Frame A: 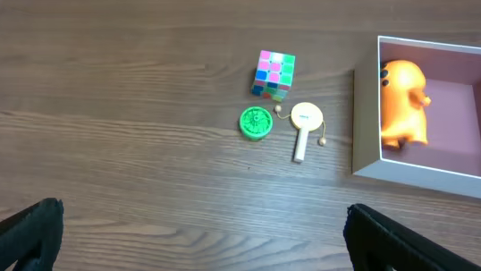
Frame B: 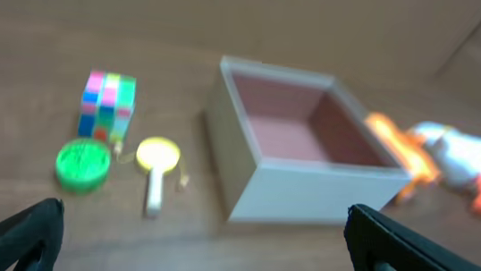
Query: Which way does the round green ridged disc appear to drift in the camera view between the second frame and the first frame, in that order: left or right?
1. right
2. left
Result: 1
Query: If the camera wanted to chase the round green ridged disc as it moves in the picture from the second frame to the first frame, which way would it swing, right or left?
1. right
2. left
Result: 1
